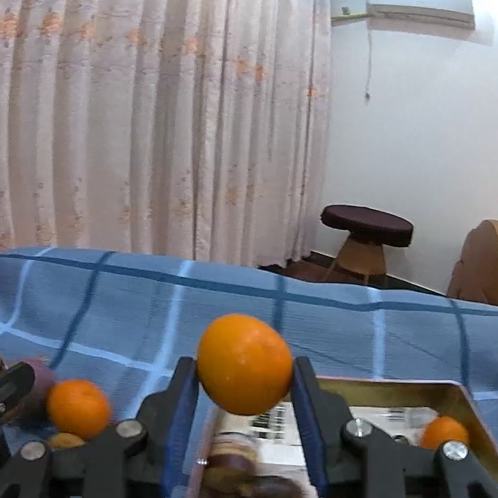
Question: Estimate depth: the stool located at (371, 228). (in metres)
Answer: 1.832 metres, roughly.

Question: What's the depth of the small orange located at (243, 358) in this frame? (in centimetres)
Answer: Approximately 10.8 centimetres.

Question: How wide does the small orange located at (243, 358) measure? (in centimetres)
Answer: 3.7 centimetres wide.

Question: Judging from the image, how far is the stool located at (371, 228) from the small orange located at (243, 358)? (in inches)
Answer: Somewhere around 75.8 inches.

